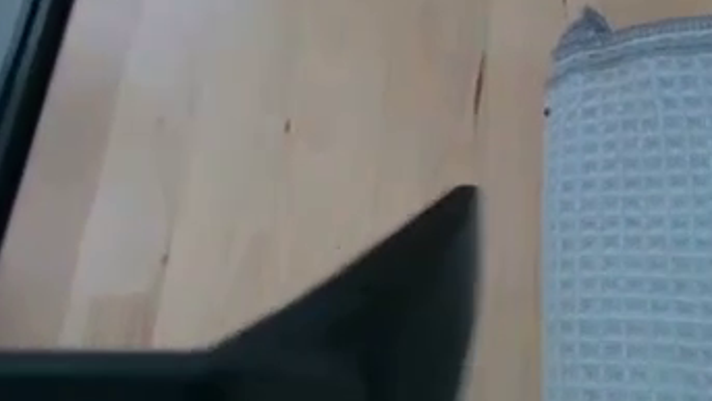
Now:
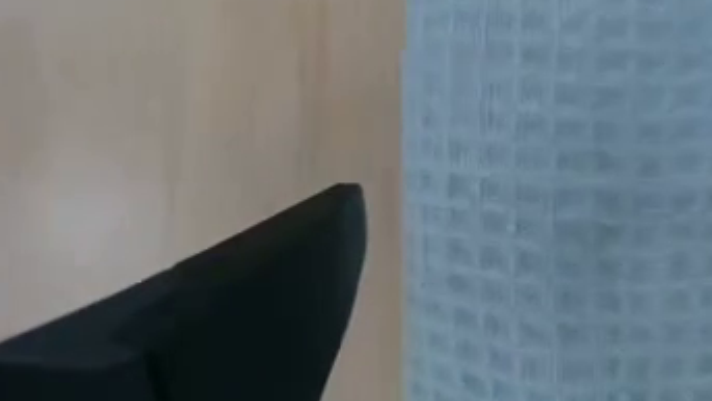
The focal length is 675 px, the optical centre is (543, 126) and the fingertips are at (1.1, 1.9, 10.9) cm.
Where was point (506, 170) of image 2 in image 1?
[620, 313]
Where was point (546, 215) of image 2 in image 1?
[648, 341]
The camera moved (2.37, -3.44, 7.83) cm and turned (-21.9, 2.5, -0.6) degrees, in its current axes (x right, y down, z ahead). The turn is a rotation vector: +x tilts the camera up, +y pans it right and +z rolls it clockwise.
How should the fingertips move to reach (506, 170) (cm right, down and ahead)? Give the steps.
Match in image 1: (620, 313)
Lens distortion: small
Corrected for the turn = (620, 313) rotated by (21.9, -2.5, 0.6) degrees = (588, 50)
Disparity in y = 50 - 170 = -120 px
Pixels from centre = 50 - 126 = -76 px
Depth = (focal length × move down - pixels from centre × move ahead) / disparity = (675 × (-3.44) - (-76) × 7.83) / (-120) = (-2322 - (-595.08)) / (-120) = -1726.92 / (-120) = 14.4 cm
Right of the camera = (x - centre x) × depth / focal length = (506 - 543) × 14.4 / 675 = -0.8 cm
Down from the camera = (y - centre y) × depth / focal length = (170 - 126) × 14.4 / 675 = 0.9 cm
From the fingertips = (right, down, depth) - fingertips = (-0.8, 0.9, 14.4) - (1.1, 1.9, 10.9) = (-1.9, -1.0, 3.5) cm
Between the fingers? no
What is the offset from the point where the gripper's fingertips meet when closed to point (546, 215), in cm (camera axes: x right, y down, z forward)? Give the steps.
Match in image 1: (648, 341)
Lens distortion: small
Corrected for the turn = (648, 341) rotated by (21.9, -2.5, 0.6) degrees = (613, 76)
Disparity in y = 76 - 215 = -139 px
Pixels from centre = 76 - 126 = -50 px
Depth = (focal length × move down - pixels from centre × move ahead) / disparity = (675 × (-3.44) - (-50) × 7.83) / (-139) = (-2322 - (-391.5)) / (-139) = -1930.5 / (-139) = 13.9 cm
Right of the camera = (x - centre x) × depth / focal length = (546 - 543) × 13.9 / 675 = 0.1 cm
Down from the camera = (y - centre y) × depth / focal length = (215 - 126) × 13.9 / 675 = 1.8 cm
From the fingertips = (right, down, depth) - fingertips = (0.1, 1.8, 13.9) - (1.1, 1.9, 10.9) = (-1.0, -0.1, 3.0) cm
Between the fingers? no
